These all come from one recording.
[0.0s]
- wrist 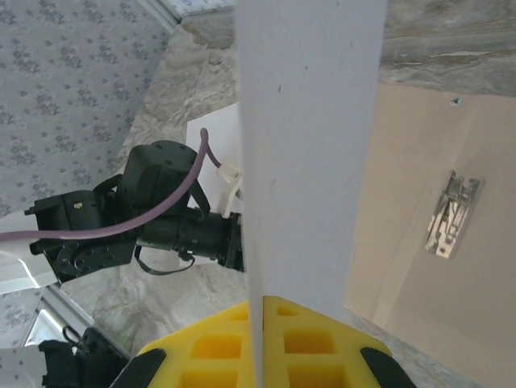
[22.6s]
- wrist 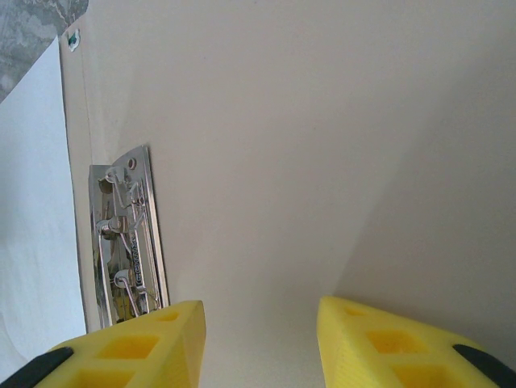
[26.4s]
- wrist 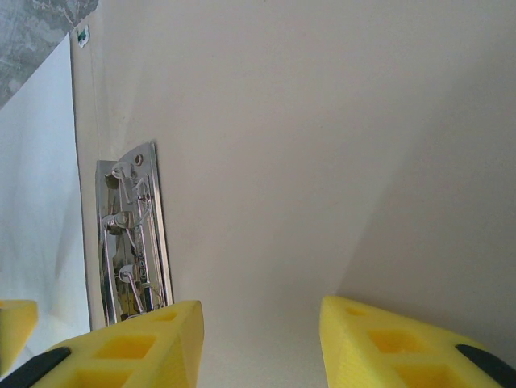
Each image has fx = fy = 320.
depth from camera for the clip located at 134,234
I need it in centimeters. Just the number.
14.8
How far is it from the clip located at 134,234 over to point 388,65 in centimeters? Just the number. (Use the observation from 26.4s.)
12.6
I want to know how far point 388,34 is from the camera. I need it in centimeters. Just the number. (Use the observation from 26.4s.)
8.9
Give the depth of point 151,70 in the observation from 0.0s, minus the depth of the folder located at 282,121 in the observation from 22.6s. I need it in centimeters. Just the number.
72.9
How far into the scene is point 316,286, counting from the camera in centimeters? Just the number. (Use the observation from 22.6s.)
9.6
